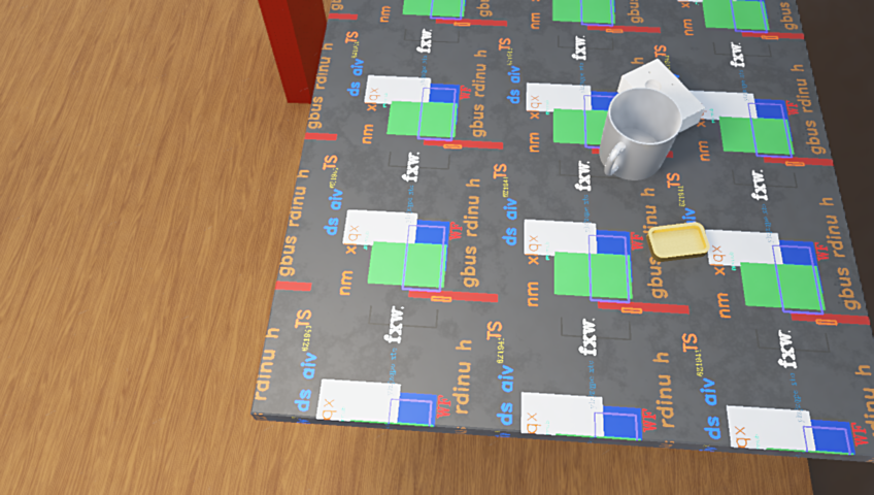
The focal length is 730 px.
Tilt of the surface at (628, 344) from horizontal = 0 degrees
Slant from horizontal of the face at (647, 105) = 89 degrees
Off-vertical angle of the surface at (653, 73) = 89 degrees
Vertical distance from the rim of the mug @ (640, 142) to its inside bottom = 8.1cm
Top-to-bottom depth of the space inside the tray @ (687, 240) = 0.8cm
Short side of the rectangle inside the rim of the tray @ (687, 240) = 3.6cm
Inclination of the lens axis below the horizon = 61 degrees
